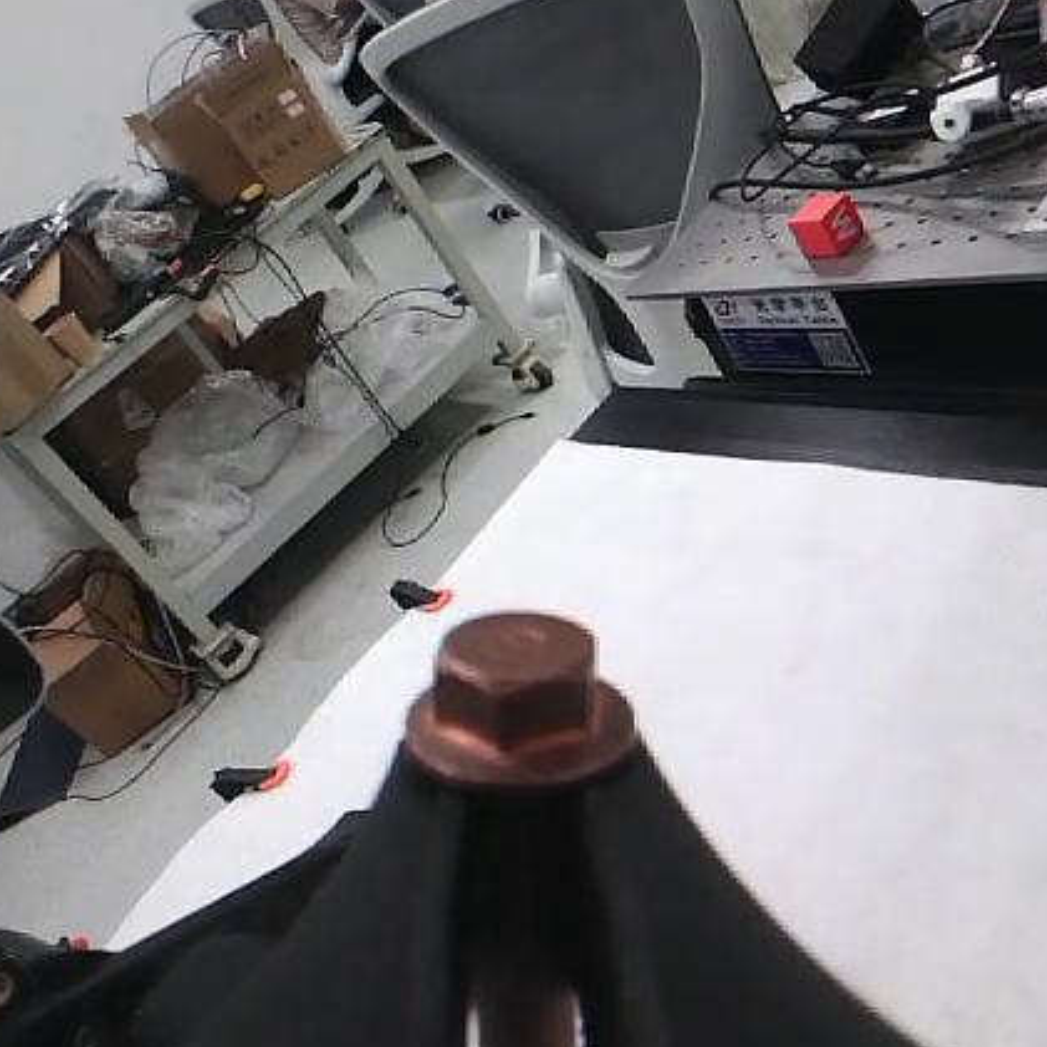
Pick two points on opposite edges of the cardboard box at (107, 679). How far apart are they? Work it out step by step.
True size: about 28.6 cm
Edges: (72, 607), (136, 739)
Size in pixels = sqrt((136 - 72)^2 + (739 - 607)^2) = 147 px
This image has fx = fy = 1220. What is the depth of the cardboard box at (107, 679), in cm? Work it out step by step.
Depth = focal length * true size / size in pixels = 1220 * 28.6 / 147 = 237.4 cm
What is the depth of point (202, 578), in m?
2.392
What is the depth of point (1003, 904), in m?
0.445
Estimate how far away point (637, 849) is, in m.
0.092
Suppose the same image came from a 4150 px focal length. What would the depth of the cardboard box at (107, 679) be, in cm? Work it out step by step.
Depth = focal length * true size / size in pixels = 4150 * 28.6 / 147 = 807.4 cm
